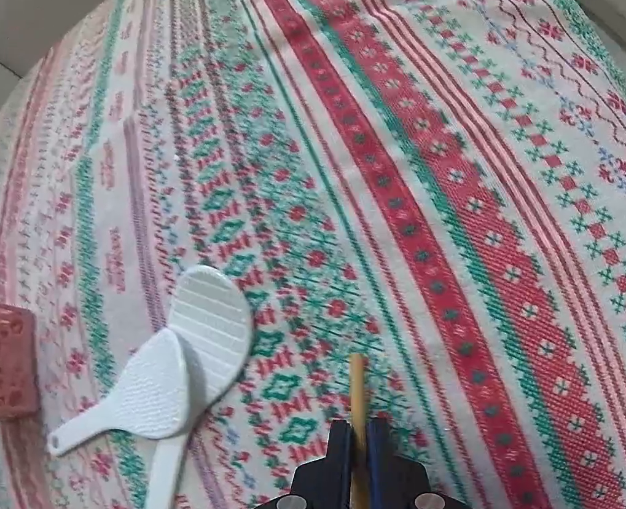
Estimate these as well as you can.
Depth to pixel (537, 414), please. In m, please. 0.106 metres.
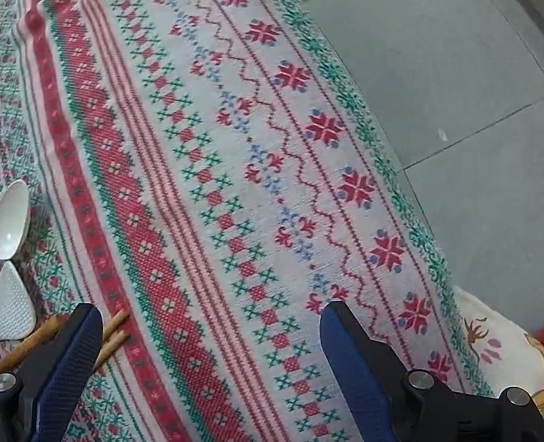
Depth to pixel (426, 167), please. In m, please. 0.461 metres.
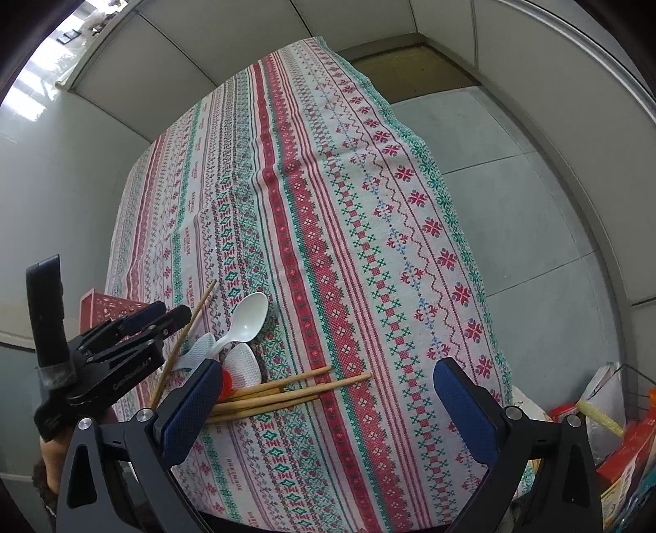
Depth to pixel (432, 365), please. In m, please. 0.173 metres.
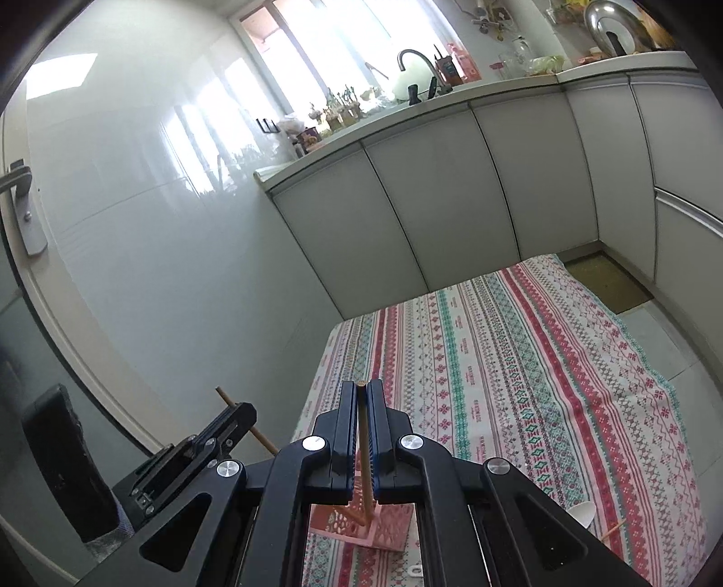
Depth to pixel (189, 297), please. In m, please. 0.552 metres.
